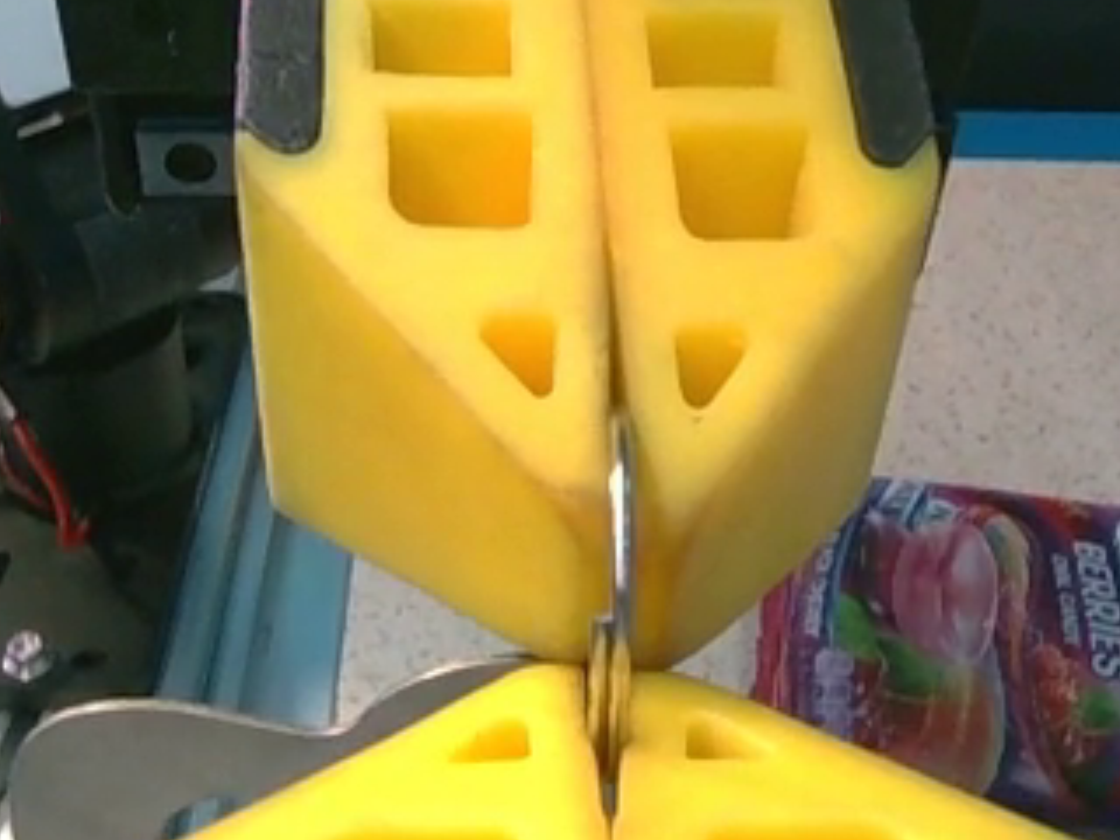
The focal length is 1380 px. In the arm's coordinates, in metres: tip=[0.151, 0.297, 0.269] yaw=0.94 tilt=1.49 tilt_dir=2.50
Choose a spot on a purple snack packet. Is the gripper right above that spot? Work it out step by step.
Purple snack packet: pixel (1058, 659)
Spot straight below the gripper: (613, 747)
Gap right in the image ~ 0.149 m
Gap up in the image ~ 0.213 m
Image right, in the arm's axes = (cos(yaw), sin(yaw)) = (cos(0.94), sin(0.94)) = (0.590, 0.808)
Image up, in the arm's axes = (-sin(yaw), cos(yaw)) = (-0.808, 0.590)
Move = gap right * image right + gap up * image up = 0.149 * (0.590, 0.808) + 0.213 * (-0.808, 0.590) = (-0.084, 0.246) m
Goal = tip + move = (0.151, 0.297) + (-0.084, 0.246) = (0.067, 0.543) m
Distance to move = sqrt((-0.084)**2 + 0.246**2) = 0.260 m
Lined up (within 0.02 m)? 0.260 >= 0.02, so no
